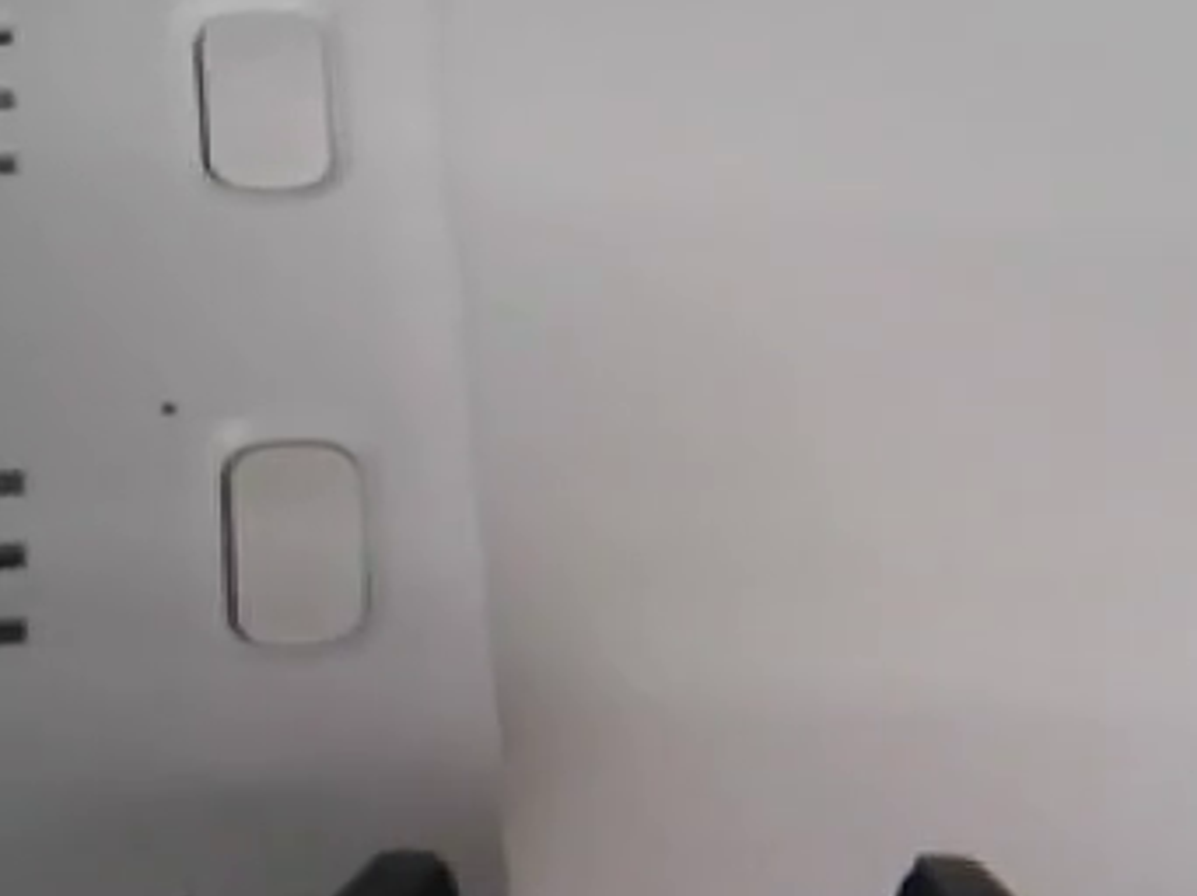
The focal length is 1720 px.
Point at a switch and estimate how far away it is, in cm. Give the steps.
Position in the image: (264, 89)
Edges: (201, 106), (326, 97)
Apparent size = √((326 − 201)² + (106 − 97)²) = 125 px
Real size ≈ 1.2 cm
Distance = focal length × real size ÷ apparent size = 1720 × 1.2 ÷ 125 = 16.5 cm
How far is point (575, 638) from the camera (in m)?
0.186
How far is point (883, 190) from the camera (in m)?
0.208
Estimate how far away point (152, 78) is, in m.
0.160
